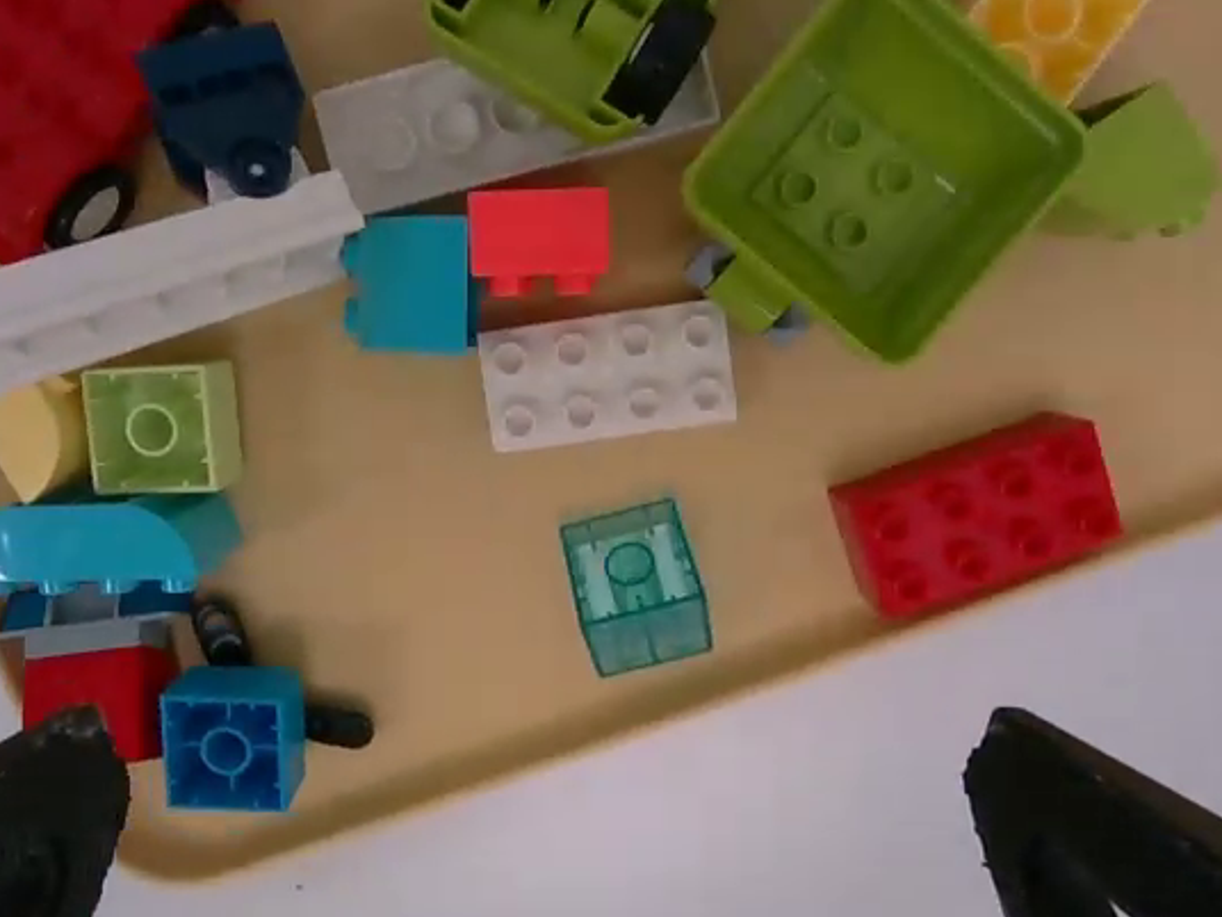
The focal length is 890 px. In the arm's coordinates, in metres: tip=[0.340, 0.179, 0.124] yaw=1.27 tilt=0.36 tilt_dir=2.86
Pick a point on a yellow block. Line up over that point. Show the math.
Yellow block: at (1061, 1)
Going straight down, the gripper lands at: (543, 509)
Gap right in the image ~ 0.120 m
Gap up in the image ~ 0.124 m
Image right, in the arm's axes = (cos(yaw), sin(yaw)) = (cos(1.27), sin(1.27)) = (0.296, 0.955)
Image up, in the arm's axes = (-sin(yaw), cos(yaw)) = (-0.955, 0.296)
Move = gap right * image right + gap up * image up = 0.120 * (0.296, 0.955) + 0.124 * (-0.955, 0.296) = (-0.083, 0.151) m
New position = tip + move = (0.340, 0.179) + (-0.083, 0.151) = (0.257, 0.330) m
Length of the move = sqrt((-0.083)**2 + 0.151**2) = 0.172 m
Lined up before the move (within 0.02 m)? 0.172 >= 0.02, so no
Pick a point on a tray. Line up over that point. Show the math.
Tray: at (397, 575)
Going straight down, the gripper lands at: (543, 509)
Gap right in the image ~ -0.040 m
Gap up in the image ~ -0.019 m
Image right, in the arm's axes = (cos(yaw), sin(yaw)) = (cos(1.27), sin(1.27)) = (0.296, 0.955)
Image up, in the arm's axes = (-sin(yaw), cos(yaw)) = (-0.955, 0.296)
Move = gap right * image right + gap up * image up = -0.040 * (0.296, 0.955) + (-0.019) * (-0.955, 0.296) = (0.006, -0.044) m
New position = tip + move = (0.340, 0.179) + (0.006, -0.044) = (0.346, 0.135) m
Length of the move = sqrt(0.006**2 + (-0.044)**2) = 0.044 m
Lined up before the move (within 0.02 m)? 0.044 >= 0.02, so no
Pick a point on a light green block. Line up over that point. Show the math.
Light green block: at (160, 423)
Going straight down, the gripper lands at: (543, 509)
Gap right in the image ~ -0.095 m
Gap up in the image ~ 0.026 m
Image right, in the arm's axes = (cos(yaw), sin(yaw)) = (cos(1.27), sin(1.27)) = (0.296, 0.955)
Image up, in the arm's axes = (-sin(yaw), cos(yaw)) = (-0.955, 0.296)
Move = gap right * image right + gap up * image up = -0.095 * (0.296, 0.955) + 0.026 * (-0.955, 0.296) = (-0.053, -0.083) m
New position = tip + move = (0.340, 0.179) + (-0.053, -0.083) = (0.287, 0.096) m
Length of the move = sqrt((-0.053)**2 + (-0.083)**2) = 0.098 m
Lined up before the move (within 0.02 m)? 0.098 >= 0.02, so no
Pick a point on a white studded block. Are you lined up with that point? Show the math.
White studded block: at (625, 372)
Going straight down, the gripper lands at: (543, 509)
Gap right in the image ~ 0.022 m
Gap up in the image ~ 0.038 m
Image right, in the arm's axes = (cos(yaw), sin(yaw)) = (cos(1.27), sin(1.27)) = (0.296, 0.955)
Image up, in the arm's axes = (-sin(yaw), cos(yaw)) = (-0.955, 0.296)
Move = gap right * image right + gap up * image up = 0.022 * (0.296, 0.955) + 0.038 * (-0.955, 0.296) = (-0.030, 0.032) m
New position = tip + move = (0.340, 0.179) + (-0.030, 0.032) = (0.310, 0.211) m
Length of the move = sqrt((-0.030)**2 + 0.032**2) = 0.044 m
Lined up (within 0.02 m)? 0.044 >= 0.02, so no
